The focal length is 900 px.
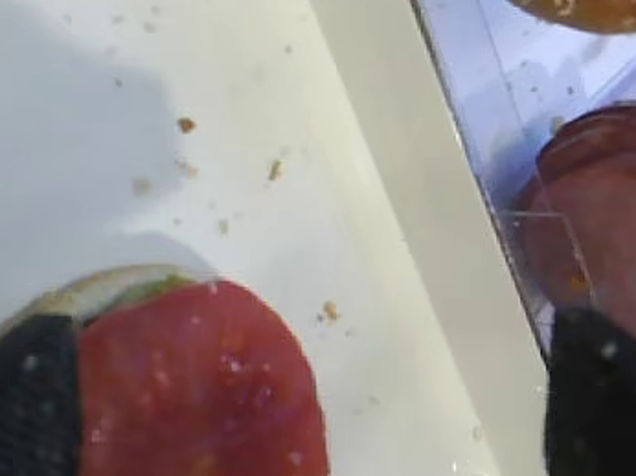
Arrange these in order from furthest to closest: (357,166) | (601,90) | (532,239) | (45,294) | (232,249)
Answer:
1. (601,90)
2. (532,239)
3. (357,166)
4. (232,249)
5. (45,294)

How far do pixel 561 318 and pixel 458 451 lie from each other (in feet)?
0.510

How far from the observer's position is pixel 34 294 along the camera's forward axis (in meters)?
0.174

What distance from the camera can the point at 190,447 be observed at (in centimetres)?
16.3

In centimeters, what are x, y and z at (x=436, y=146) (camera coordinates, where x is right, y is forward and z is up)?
(3.0, 22.5, 2.3)

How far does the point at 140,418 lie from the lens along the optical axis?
0.512 ft

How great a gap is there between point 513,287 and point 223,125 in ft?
0.293

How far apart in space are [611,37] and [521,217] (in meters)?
0.105

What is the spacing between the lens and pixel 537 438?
260 millimetres

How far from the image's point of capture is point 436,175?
0.753 ft

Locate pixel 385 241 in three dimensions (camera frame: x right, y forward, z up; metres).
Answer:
(0.018, 0.239, -0.001)

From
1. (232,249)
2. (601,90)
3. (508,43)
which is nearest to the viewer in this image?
(232,249)

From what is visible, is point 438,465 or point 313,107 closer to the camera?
point 313,107

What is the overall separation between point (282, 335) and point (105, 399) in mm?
47

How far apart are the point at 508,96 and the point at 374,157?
0.065 metres

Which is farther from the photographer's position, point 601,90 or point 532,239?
point 601,90

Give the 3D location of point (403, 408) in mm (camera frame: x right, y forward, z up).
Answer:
(23, 246, -46)

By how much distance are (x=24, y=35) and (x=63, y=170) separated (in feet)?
0.088

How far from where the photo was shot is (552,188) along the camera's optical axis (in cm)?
24.3

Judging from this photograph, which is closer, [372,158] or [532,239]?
[372,158]

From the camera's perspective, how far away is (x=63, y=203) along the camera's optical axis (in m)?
0.178

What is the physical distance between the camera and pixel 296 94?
0.217 metres

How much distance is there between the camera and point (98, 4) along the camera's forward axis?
0.181 metres
